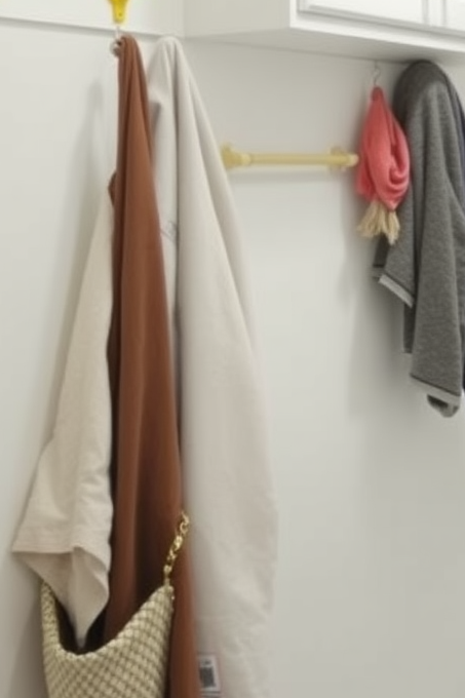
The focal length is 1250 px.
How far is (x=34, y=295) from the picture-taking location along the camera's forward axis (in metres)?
1.67

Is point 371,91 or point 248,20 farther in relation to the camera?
point 371,91

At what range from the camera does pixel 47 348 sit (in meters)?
1.69

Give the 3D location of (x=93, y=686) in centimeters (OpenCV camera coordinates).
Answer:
(-17, 42, 160)

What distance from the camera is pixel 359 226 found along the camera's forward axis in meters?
2.18

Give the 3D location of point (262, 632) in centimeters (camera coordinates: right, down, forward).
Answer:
(4, 40, 179)

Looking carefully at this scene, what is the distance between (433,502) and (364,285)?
0.49 metres

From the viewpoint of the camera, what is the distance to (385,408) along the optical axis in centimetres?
231

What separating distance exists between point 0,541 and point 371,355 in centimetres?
86

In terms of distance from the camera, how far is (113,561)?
5.40ft

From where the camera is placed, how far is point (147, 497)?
5.53 ft

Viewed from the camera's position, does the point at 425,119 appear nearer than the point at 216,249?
No

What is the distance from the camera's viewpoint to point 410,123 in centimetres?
221

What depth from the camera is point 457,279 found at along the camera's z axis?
2.20 meters

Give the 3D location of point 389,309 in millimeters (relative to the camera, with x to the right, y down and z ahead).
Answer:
(293, -74, 2311)

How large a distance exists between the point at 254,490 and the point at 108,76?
24.2 inches

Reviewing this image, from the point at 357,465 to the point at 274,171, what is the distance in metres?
0.57

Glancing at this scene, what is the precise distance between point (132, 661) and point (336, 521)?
0.67m

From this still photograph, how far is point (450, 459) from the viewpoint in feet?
8.15

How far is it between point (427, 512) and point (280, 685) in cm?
50

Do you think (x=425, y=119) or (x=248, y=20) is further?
(x=425, y=119)
